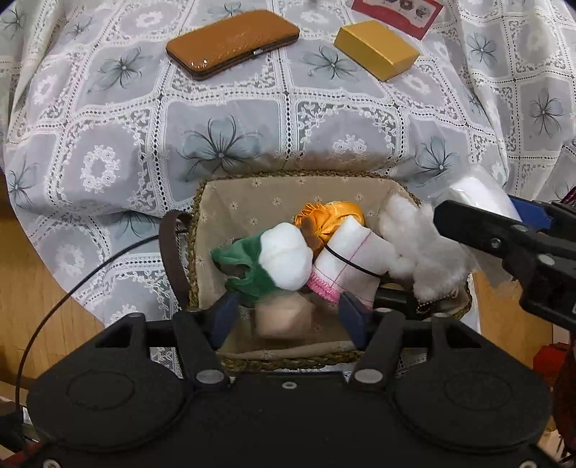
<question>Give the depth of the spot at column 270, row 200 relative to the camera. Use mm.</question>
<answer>280 mm from the camera.</answer>
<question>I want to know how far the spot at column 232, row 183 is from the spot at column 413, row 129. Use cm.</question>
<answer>Roughly 20.2 cm.</answer>
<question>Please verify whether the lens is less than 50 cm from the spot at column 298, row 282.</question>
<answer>Yes</answer>
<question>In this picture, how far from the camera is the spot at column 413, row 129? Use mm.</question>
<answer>The depth is 255 mm.</answer>
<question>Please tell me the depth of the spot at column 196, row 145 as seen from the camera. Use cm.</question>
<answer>About 21.5 cm from the camera.</answer>
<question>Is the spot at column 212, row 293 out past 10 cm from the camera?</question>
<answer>Yes</answer>
